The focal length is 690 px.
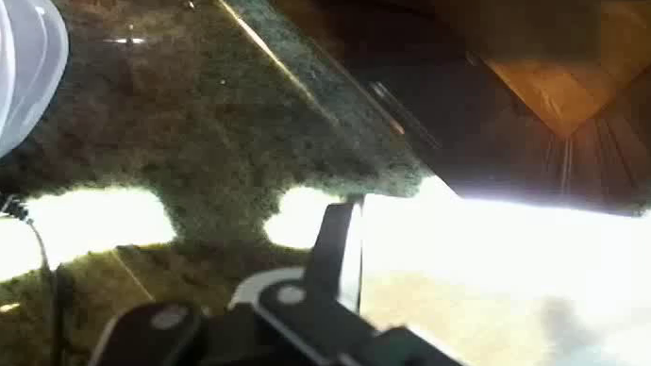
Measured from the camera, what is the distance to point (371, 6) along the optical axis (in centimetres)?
72.6

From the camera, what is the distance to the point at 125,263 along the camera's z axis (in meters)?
0.423

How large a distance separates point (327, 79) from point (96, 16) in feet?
0.450

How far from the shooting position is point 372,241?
363 mm

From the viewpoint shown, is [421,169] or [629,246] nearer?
[629,246]

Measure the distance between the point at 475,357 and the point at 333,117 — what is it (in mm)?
144

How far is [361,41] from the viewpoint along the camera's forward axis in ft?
1.853

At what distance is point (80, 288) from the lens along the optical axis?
0.437 m

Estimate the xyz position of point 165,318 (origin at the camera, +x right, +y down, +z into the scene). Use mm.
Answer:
(-24, 21, 111)

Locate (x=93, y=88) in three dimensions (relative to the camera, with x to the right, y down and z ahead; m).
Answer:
(-0.130, -0.054, 0.409)

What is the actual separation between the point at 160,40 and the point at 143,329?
0.996ft

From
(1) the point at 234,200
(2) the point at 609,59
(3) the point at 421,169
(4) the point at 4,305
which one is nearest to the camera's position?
(3) the point at 421,169

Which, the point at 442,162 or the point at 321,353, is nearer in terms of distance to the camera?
the point at 321,353

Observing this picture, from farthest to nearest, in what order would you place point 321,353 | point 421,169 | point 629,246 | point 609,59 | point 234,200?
point 609,59
point 234,200
point 421,169
point 629,246
point 321,353

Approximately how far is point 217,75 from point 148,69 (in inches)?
1.65

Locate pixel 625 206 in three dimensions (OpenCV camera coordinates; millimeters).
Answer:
(147, 12, 327)

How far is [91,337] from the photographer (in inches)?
17.35

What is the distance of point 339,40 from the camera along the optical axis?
507 millimetres

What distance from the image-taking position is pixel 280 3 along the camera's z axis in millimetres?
389

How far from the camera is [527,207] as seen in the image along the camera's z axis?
332 millimetres

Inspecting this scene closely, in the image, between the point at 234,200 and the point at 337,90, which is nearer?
the point at 337,90

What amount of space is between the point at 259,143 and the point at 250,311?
0.259 metres

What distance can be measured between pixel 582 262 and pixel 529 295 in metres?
0.031
